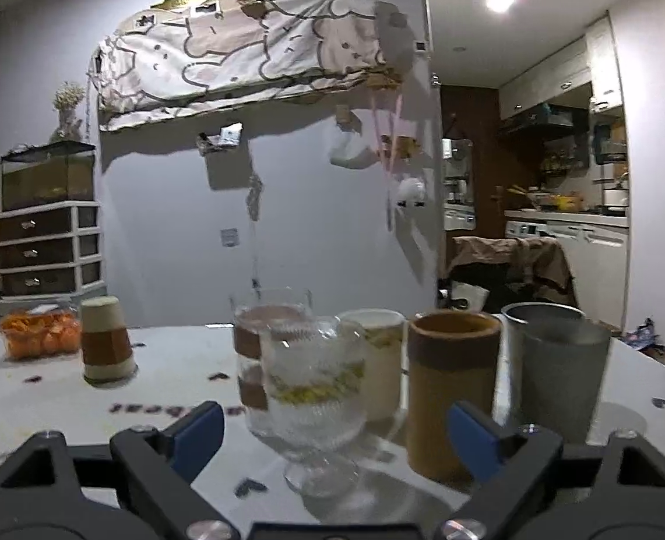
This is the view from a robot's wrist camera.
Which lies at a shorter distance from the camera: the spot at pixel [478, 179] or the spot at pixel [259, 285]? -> the spot at pixel [259, 285]
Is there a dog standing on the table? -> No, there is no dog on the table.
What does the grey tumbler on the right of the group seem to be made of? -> It seems to be made of metal.
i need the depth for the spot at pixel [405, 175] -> roughly 1.32 meters
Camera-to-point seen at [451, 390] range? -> roughly 0.28 meters
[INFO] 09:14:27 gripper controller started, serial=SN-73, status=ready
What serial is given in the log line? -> The serial is SN-73.
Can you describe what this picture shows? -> A gripper is reaching toward a group of cups and glasses on a white table, with a pale wall, a set of drawers and a kitchen area behind.
